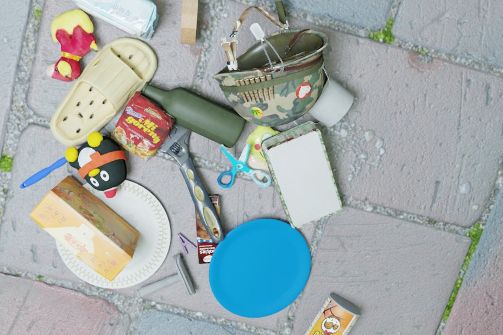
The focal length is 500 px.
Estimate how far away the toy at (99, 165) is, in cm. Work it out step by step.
Edge pixels: (65, 150), (115, 194)
Real size ≈ 13.0 cm
Size in the image = √((115 - 65)² + (194 - 150)²) = 67 px
Depth = focal length · real size / size in the image = 500 · 13.0 / 67 = 97.0 cm
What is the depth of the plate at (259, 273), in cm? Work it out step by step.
Edge pixels: (209, 267), (310, 267)
Real size ≈ 21.5 cm
Size in the image = 310 - 209 = 101 px
Depth = focal length · real size / size in the image = 500 · 21.5 / 101 = 106.4 cm
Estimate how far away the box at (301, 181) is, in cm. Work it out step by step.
Edge pixels: (287, 129), (319, 219)
Real size ≈ 18.9 cm
Size in the image = √((319 - 287)² + (219 - 129)²) = 96 px
Depth = focal length · real size / size in the image = 500 · 18.9 / 96 = 98.4 cm
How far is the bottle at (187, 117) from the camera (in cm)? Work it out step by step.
Edge pixels: (142, 89), (240, 134)
Real size ≈ 21.1 cm
Size in the image = √((240 - 142)² + (134 - 89)²) = 108 px
Depth = focal length · real size / size in the image = 500 · 21.1 / 108 = 97.7 cm
